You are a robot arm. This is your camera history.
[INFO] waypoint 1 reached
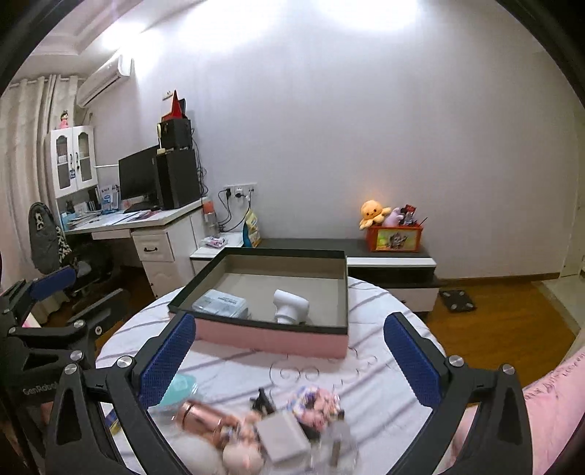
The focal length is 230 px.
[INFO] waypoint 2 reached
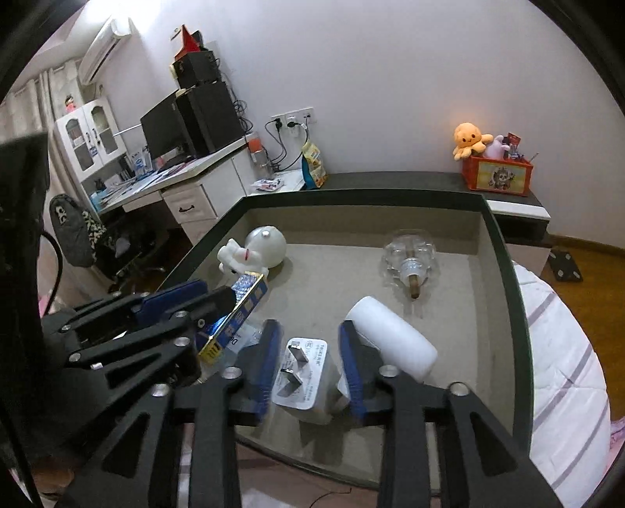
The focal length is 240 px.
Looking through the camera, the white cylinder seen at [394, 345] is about 0.3 ft away.
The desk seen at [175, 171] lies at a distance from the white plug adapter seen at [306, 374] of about 3.9 ft.
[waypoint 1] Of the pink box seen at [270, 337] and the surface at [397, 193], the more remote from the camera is the surface at [397, 193].
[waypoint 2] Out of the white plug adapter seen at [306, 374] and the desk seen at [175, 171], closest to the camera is the white plug adapter.
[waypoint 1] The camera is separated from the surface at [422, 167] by 3.9 ft.
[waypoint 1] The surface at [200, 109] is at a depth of 4.1 ft.
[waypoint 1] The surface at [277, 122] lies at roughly 4.1 ft from the camera.
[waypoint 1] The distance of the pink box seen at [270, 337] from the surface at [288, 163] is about 4.1 ft.
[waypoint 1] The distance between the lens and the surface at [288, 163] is 4.4 ft.
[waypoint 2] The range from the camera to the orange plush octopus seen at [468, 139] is 2.3 ft.
